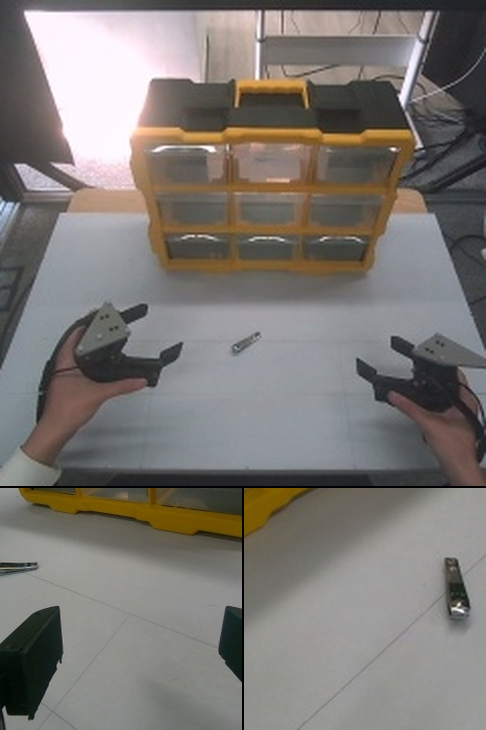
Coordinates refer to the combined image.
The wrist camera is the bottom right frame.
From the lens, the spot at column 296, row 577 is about 26.4 centimeters away.
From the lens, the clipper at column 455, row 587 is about 24.6 centimeters away.
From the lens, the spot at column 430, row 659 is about 22.0 centimeters away.
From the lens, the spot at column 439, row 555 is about 28.0 centimeters away.
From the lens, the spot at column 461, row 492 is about 33.6 centimeters away.
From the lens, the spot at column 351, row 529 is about 30.0 centimeters away.
